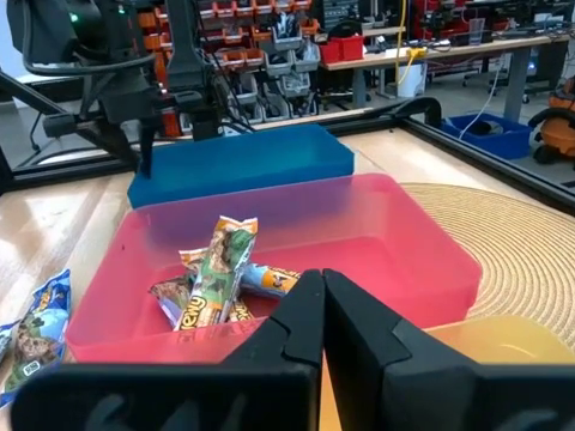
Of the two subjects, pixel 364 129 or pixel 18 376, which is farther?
pixel 364 129

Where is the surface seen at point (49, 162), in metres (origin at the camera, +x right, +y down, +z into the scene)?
(-0.450, -0.101, 0.721)

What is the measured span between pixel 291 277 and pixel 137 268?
14.3cm

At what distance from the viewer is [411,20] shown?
3129 mm

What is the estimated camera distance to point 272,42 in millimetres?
2060

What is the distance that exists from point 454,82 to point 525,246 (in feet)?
13.378

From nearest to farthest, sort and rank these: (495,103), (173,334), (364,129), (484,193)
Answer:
(173,334), (484,193), (364,129), (495,103)

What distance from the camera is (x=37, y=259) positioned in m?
0.434

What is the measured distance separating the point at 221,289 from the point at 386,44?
9.030 feet

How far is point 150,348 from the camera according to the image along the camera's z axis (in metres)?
0.207

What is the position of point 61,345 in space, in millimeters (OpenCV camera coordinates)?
(-175, 100, 294)

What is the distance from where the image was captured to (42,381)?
0.033m

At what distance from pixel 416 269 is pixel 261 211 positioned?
153 mm

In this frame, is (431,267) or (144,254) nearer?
(431,267)

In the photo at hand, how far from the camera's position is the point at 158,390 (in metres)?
0.033

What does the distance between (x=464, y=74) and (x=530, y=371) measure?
14.312ft

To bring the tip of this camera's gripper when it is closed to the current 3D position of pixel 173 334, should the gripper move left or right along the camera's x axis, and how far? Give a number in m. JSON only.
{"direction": "left", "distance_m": 0.071}

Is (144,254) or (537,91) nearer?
(144,254)

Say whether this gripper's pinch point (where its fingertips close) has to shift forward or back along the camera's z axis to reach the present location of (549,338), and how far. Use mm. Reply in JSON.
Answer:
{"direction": "forward", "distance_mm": 78}

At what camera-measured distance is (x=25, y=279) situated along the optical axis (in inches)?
15.72

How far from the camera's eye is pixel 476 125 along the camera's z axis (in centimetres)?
266.1

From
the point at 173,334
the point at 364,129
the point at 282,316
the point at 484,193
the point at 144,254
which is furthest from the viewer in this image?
the point at 364,129

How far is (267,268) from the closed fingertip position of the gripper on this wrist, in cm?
20.4

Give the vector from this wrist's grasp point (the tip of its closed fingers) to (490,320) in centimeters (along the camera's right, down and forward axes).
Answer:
(9.6, 3.5, 9.0)

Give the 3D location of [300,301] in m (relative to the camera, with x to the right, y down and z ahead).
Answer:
(0.003, 0.018, 0.081)

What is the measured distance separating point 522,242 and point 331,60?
6.949 feet

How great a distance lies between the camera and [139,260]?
351 millimetres
